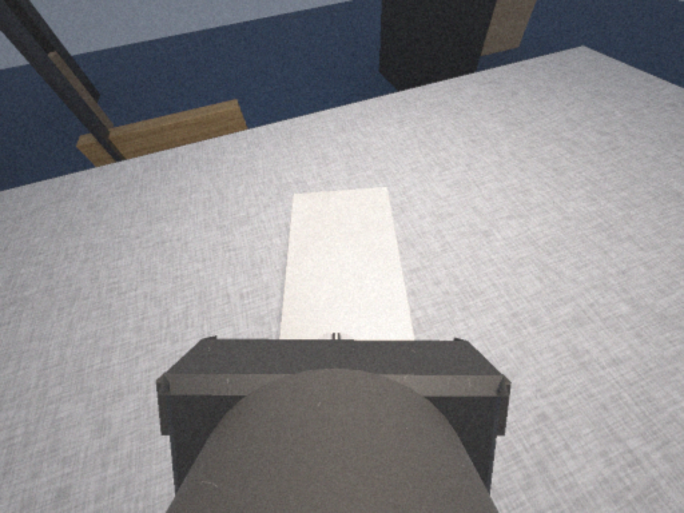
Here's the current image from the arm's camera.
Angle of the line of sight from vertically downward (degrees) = 35
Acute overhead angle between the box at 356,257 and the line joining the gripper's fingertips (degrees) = 88
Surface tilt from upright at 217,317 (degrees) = 90
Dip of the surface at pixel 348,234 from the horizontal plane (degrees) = 0
